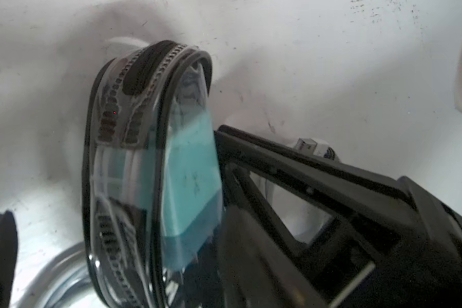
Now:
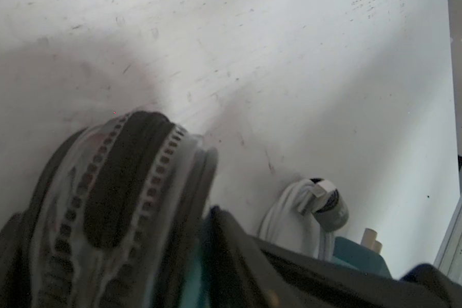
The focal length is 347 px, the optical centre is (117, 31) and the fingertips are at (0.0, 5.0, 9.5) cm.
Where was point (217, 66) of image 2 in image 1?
[216, 35]
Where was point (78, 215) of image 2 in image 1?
[120, 84]
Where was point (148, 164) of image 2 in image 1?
[161, 58]
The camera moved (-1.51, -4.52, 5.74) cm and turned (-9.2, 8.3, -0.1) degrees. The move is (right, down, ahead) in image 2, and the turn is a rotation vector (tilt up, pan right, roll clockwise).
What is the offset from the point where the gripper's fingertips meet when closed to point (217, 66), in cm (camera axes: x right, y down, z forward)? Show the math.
In image 1: (216, 35)
Lens distortion: small
With the camera's turn undone = (216, 35) rotated by (9.2, -8.3, 0.1) degrees = (164, -20)
Disparity in y = -20 − 66 = -86 px
Pixels from centre = -20 − 31 = -51 px
Depth = (focal length × move down − pixels from centre × move ahead) / disparity = (347 × (-4.52) − (-51) × 5.74) / (-86) = (-1568.44 − (-292.74)) / (-86) = -1275.7 / (-86) = 14.8 cm
Right of the camera = (x − centre x) × depth / focal length = (217 − 117) × 14.8 / 347 = 4.3 cm
Down from the camera = (y − centre y) × depth / focal length = (66 − 31) × 14.8 / 347 = 1.5 cm
Offset = (right, down, depth) − fingertips = (4.3, 1.5, 14.8) − (0.0, 5.0, 9.5) = (4.3, -3.5, 5.3) cm
Is that point where the fingertips would close? no
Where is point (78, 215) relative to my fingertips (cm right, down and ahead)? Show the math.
In image 1: (120, 84)
Lens distortion: small
With the camera's turn undone = (120, 84) rotated by (9.2, -8.3, 0.1) degrees = (70, 28)
Disparity in y = 28 − 215 = -187 px
Pixels from centre = 28 − 31 = -3 px
Depth = (focal length × move down − pixels from centre × move ahead) / disparity = (347 × (-4.52) − (-3) × 5.74) / (-187) = (-1568.44 − (-17.22)) / (-187) = -1551.22 / (-187) = 8.3 cm
Right of the camera ≈ -0.9 cm
Down from the camera ≈ 4.1 cm
Offset = (right, down, depth) − fingertips = (-0.9, 4.1, 8.3) − (0.0, 5.0, 9.5) = (-0.9, -0.9, -1.2) cm
Is that point where the fingertips would close? maybe
